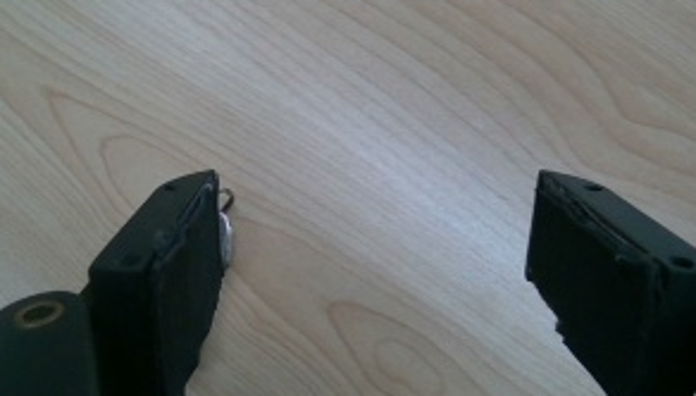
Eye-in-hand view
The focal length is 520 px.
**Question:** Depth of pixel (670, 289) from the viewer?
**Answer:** 6.8 cm

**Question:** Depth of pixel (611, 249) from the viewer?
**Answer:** 7.6 cm

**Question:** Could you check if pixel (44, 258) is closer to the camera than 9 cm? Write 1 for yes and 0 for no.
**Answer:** 0

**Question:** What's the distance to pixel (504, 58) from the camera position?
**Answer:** 19.5 cm

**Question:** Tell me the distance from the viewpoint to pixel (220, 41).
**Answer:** 19.2 cm

